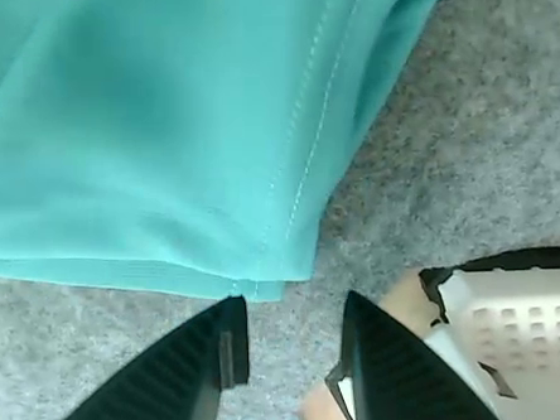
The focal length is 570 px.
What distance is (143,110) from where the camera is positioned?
0.466ft

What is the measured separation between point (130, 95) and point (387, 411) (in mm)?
94

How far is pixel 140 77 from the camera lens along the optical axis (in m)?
0.14

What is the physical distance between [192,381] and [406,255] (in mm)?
108

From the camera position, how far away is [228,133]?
0.15m

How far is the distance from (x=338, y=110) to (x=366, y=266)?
6.3cm

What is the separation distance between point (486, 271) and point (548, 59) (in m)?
0.08

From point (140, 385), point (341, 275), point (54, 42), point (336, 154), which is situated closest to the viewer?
point (140, 385)

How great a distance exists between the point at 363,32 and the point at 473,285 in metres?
0.10

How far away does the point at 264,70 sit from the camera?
141 millimetres

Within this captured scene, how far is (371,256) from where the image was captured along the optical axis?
189 millimetres

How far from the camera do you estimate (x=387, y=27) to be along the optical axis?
143mm

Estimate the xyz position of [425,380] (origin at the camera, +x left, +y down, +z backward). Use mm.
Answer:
(-26, 30, -101)

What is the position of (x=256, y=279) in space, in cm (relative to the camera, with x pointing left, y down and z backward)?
(0.7, 2.1, -17.5)

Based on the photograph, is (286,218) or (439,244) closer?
(286,218)

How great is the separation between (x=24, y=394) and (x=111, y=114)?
108mm

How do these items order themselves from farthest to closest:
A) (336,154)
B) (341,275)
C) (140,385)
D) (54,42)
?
(341,275) > (336,154) > (54,42) > (140,385)

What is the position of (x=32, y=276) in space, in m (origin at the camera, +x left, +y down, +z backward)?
(0.071, 0.019, -0.163)

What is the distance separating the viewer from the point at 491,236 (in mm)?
196

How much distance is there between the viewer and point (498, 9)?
14.9 cm

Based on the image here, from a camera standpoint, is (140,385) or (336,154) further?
(336,154)

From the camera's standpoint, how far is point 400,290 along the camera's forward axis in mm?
205

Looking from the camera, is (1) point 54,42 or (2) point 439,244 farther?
(2) point 439,244
